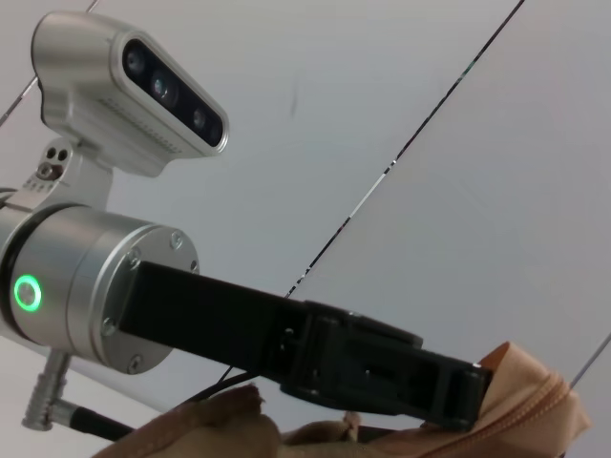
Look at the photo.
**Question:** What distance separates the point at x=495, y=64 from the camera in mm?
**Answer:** 730 millimeters

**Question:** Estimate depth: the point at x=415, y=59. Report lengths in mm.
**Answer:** 753 millimeters

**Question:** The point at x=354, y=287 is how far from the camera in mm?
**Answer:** 714 millimeters

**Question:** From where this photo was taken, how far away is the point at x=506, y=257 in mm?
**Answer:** 595 millimeters

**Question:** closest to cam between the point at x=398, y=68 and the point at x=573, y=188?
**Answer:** the point at x=573, y=188

